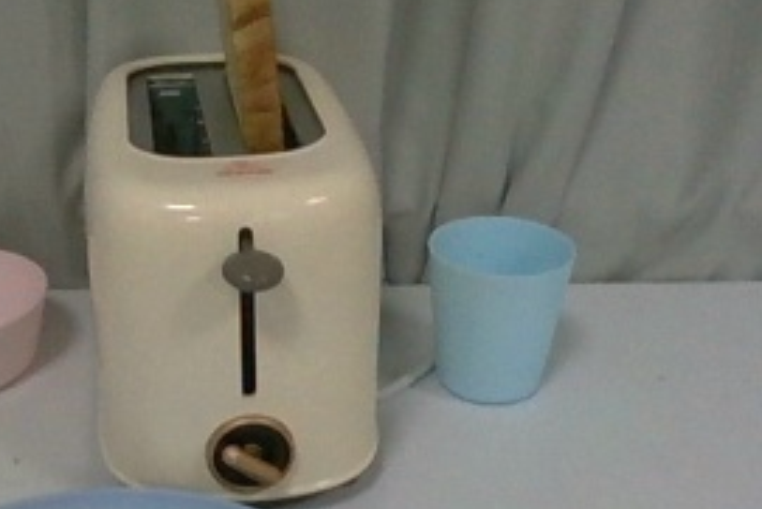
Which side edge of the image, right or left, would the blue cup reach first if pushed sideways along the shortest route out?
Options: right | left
right
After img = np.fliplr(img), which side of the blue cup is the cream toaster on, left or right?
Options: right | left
right
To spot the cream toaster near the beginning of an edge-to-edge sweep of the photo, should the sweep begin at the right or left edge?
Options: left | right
left
